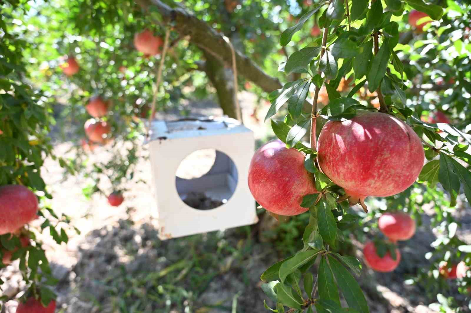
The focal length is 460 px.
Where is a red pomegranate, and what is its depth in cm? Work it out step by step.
Pixel: (370, 155)
Edges: (317, 149), (424, 160)
Apparent size = √((424 - 317)² + (160 - 149)²) = 108 px
True size ≈ 9.4 cm
Distance from the camera = focal length · true size / apparent size = 460 · 9.4 / 108 = 40.0 cm
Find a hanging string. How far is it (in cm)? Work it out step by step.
Pixel: (158, 79)
Edges: (148, 134), (168, 28)
Apparent size = √((168 - 148)² + (134 - 28)²) = 108 px
True size ≈ 18.1 cm
Distance from the camera = focal length · true size / apparent size = 460 · 18.1 / 108 = 77.1 cm
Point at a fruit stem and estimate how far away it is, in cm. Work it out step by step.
Pixel: (316, 95)
Edges: (311, 148), (325, 27)
Apparent size = √((325 - 311)² + (148 - 27)²) = 122 px
True size ≈ 11.8 cm
Distance from the camera = focal length · true size / apparent size = 460 · 11.8 / 122 = 44.5 cm
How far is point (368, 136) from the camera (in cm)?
39.8
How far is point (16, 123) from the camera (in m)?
0.723
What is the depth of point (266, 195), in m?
0.449
